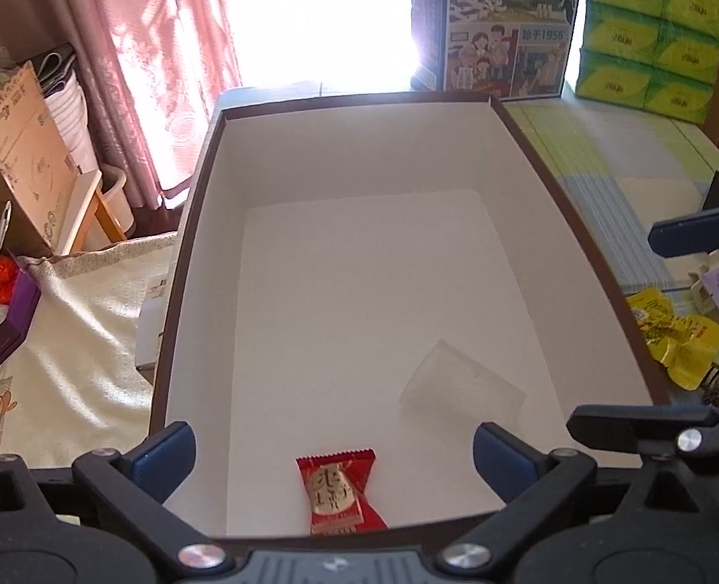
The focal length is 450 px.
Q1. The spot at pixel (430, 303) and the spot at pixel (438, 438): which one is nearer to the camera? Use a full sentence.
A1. Between the spot at pixel (430, 303) and the spot at pixel (438, 438), the one more in the foreground is the spot at pixel (438, 438).

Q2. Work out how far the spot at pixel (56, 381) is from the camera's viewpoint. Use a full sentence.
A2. The spot at pixel (56, 381) is at a depth of 62.4 cm.

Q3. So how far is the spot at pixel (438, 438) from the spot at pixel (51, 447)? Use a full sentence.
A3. The actual distance between the spot at pixel (438, 438) and the spot at pixel (51, 447) is close to 59.9 cm.

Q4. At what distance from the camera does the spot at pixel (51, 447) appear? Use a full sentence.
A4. The distance between the lens and the spot at pixel (51, 447) is 54.8 cm.

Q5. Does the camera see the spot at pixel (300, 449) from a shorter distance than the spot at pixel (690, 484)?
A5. Nope

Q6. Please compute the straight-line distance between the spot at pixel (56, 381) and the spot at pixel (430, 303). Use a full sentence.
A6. The segment joining the spot at pixel (56, 381) and the spot at pixel (430, 303) has a length of 63.2 cm.

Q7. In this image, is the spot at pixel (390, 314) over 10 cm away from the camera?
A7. Yep

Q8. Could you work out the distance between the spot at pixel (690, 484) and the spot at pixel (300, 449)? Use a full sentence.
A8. As the crow flies, the spot at pixel (690, 484) to the spot at pixel (300, 449) is 24.9 cm.

